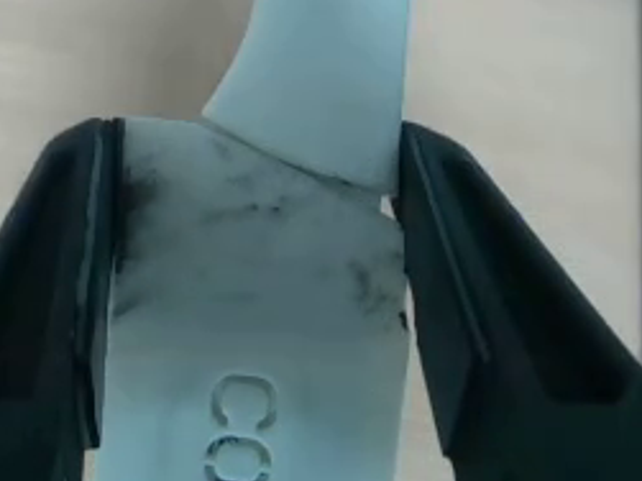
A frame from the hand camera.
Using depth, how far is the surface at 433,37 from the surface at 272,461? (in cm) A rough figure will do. approximately 30 cm
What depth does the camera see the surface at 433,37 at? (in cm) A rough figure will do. approximately 40 cm
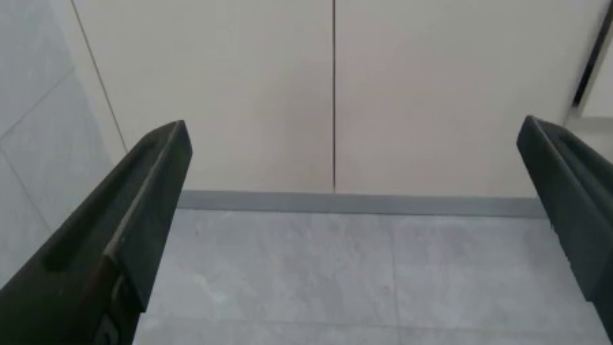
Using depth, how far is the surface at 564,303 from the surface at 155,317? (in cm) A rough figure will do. approximately 82 cm
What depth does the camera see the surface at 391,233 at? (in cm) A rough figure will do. approximately 102 cm
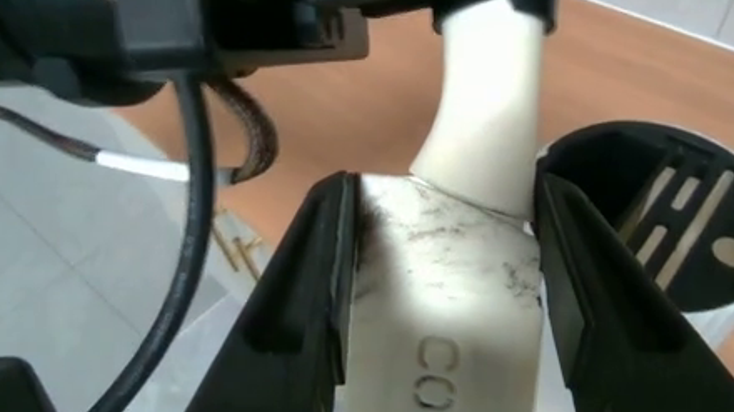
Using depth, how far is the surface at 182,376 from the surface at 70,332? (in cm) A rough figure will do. approximately 35 cm
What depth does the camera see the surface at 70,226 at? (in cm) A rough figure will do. approximately 108 cm
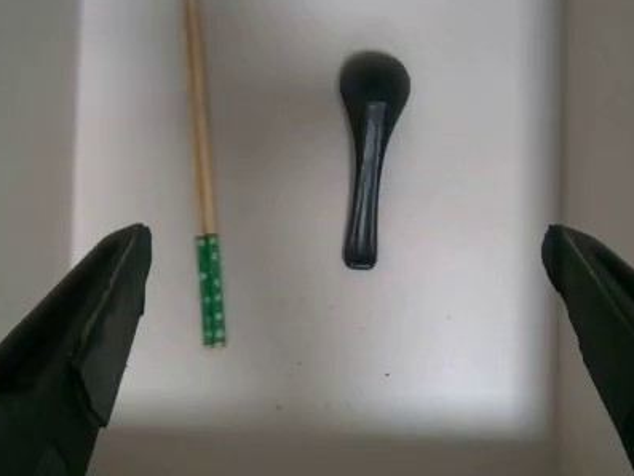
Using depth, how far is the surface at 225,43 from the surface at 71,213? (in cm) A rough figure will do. approximately 16 cm
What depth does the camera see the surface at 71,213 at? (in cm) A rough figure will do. approximately 33 cm
